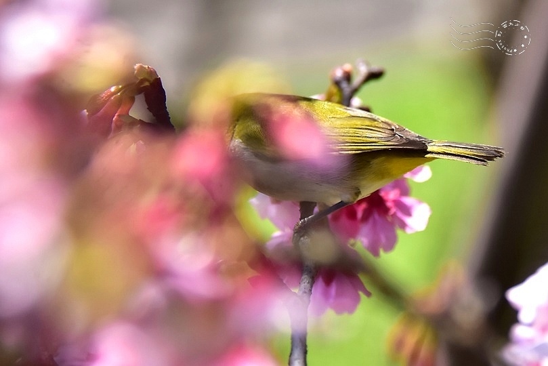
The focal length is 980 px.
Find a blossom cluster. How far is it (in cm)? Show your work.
Pixel: (348, 230)
Edges: (279, 272), (431, 174)
Span in pixels = √((431 - 279)² + (272 - 174)²) = 181 px
Actual span ≈ 6.0 cm
Depth = focal length × actual span / span in pixels = 980 × 6.0 / 181 = 32.5 cm
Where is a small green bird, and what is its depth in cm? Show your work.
Pixel: (330, 148)
Edges: (230, 140), (500, 156)
Span in pixels = √((500 - 230)² + (156 - 140)²) = 270 px
Actual span ≈ 8.6 cm
Depth = focal length × actual span / span in pixels = 980 × 8.6 / 270 = 31.2 cm
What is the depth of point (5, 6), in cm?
20.3
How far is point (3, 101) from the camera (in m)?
0.197
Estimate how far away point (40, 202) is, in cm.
19.1
